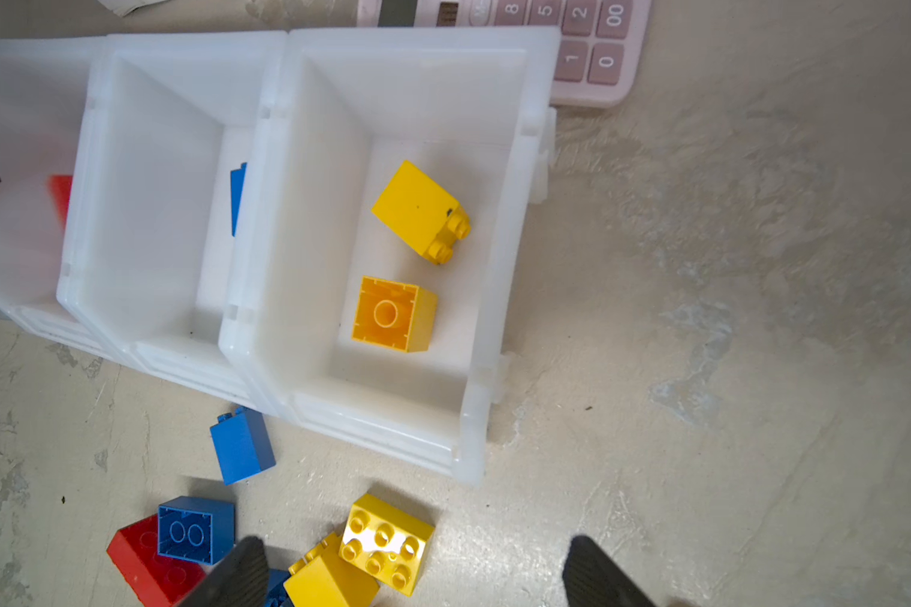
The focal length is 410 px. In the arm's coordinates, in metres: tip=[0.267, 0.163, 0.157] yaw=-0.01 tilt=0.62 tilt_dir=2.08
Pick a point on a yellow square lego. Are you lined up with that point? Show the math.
Yellow square lego: at (416, 208)
Where the gripper would land if lowered straight down: (484, 464)
Gap right in the image ≈ -0.034 m
Gap up in the image ≈ 0.119 m
Image right, in the arm's axes = (cos(yaw), sin(yaw)) = (cos(-0.01), sin(-0.01)) = (1.000, -0.010)
Image up, in the arm's axes = (-sin(yaw), cos(yaw)) = (0.010, 1.000)
Move = gap right * image right + gap up * image up = -0.034 * (1.000, -0.010) + 0.119 * (0.010, 1.000) = (-0.033, 0.119) m
Goal = tip + move = (0.267, 0.163) + (-0.033, 0.119) = (0.234, 0.282) m
Distance to move = sqrt((-0.033)^2 + 0.119^2) = 0.123 m
Lined up (within 0.02 m)? 0.123 >= 0.02, so no
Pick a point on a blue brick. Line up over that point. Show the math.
Blue brick: at (196, 523)
Where the gripper would land if lowered straight down: (484, 464)
Gap right in the image ≈ -0.205 m
Gap up in the image ≈ -0.059 m
Image right, in the arm's axes = (cos(yaw), sin(yaw)) = (cos(-0.01), sin(-0.01)) = (1.000, -0.010)
Image up, in the arm's axes = (-sin(yaw), cos(yaw)) = (0.010, 1.000)
Move = gap right * image right + gap up * image up = -0.205 * (1.000, -0.010) + (-0.059) * (0.010, 1.000) = (-0.206, -0.057) m
Goal = tip + move = (0.267, 0.163) + (-0.206, -0.057) = (0.061, 0.106) m
Distance to move = sqrt((-0.206)^2 + (-0.057)^2) = 0.214 m
Already lined up (within 0.02 m)? 0.214 >= 0.02, so no
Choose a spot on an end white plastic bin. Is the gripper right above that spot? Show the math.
End white plastic bin: at (436, 98)
Where the gripper would land if lowered straight down: (484, 464)
Gap right in the image ≈ -0.019 m
Gap up in the image ≈ 0.162 m
Image right, in the arm's axes = (cos(yaw), sin(yaw)) = (cos(-0.01), sin(-0.01)) = (1.000, -0.010)
Image up, in the arm's axes = (-sin(yaw), cos(yaw)) = (0.010, 1.000)
Move = gap right * image right + gap up * image up = -0.019 * (1.000, -0.010) + 0.162 * (0.010, 1.000) = (-0.017, 0.162) m
Goal = tip + move = (0.267, 0.163) + (-0.017, 0.162) = (0.250, 0.325) m
Distance to move = sqrt((-0.017)^2 + 0.162^2) = 0.163 m
Lined up (within 0.02 m)? 0.163 >= 0.02, so no
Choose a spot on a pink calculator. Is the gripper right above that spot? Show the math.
Pink calculator: at (600, 11)
Where the gripper would land if lowered straight down: (484, 464)
Gap right in the image ≈ 0.058 m
Gap up in the image ≈ 0.209 m
Image right, in the arm's axes = (cos(yaw), sin(yaw)) = (cos(-0.01), sin(-0.01)) = (1.000, -0.010)
Image up, in the arm's axes = (-sin(yaw), cos(yaw)) = (0.010, 1.000)
Move = gap right * image right + gap up * image up = 0.058 * (1.000, -0.010) + 0.209 * (0.010, 1.000) = (0.060, 0.208) m
Goal = tip + move = (0.267, 0.163) + (0.060, 0.208) = (0.327, 0.371) m
Distance to move = sqrt(0.060^2 + 0.208^2) = 0.216 m
Lined up (within 0.02 m)? 0.216 >= 0.02, so no
